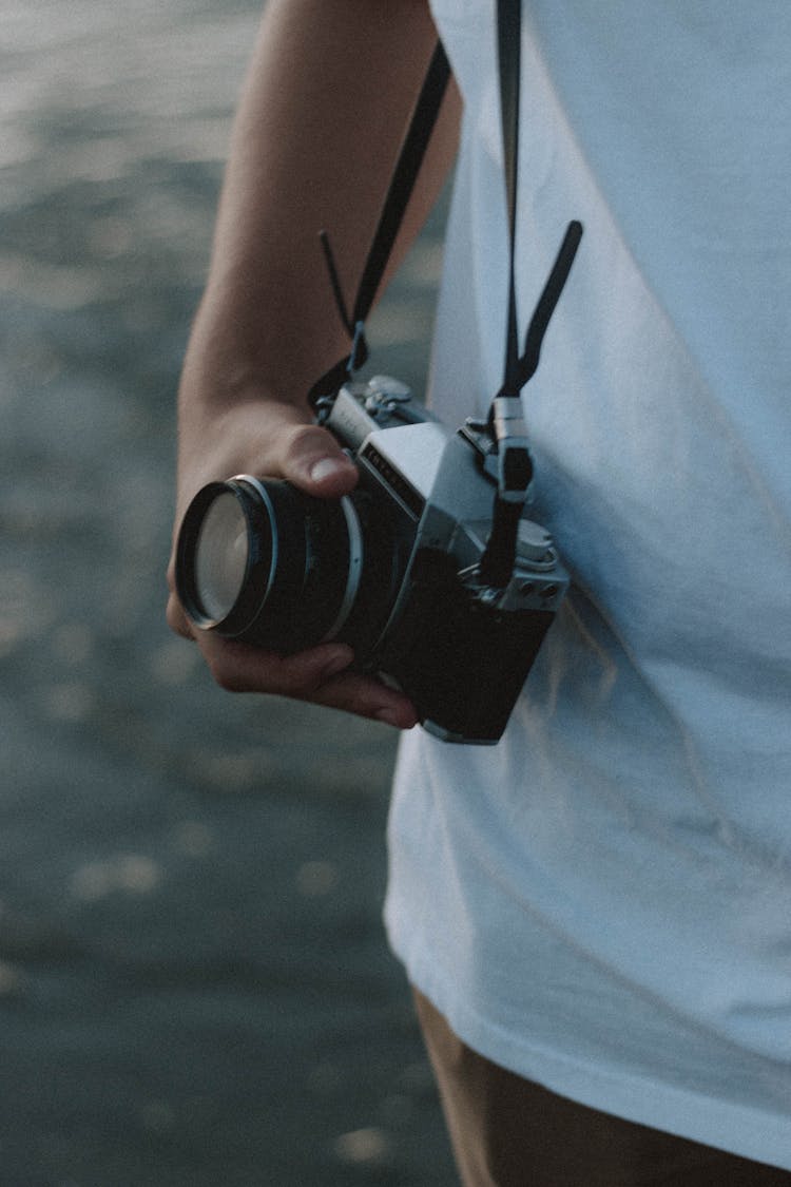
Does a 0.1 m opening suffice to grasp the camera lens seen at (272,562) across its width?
yes

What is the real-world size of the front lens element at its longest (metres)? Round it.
roughly 0.05 m

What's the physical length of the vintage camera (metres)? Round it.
roughly 0.14 m

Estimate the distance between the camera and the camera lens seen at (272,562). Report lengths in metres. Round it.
roughly 0.85 m

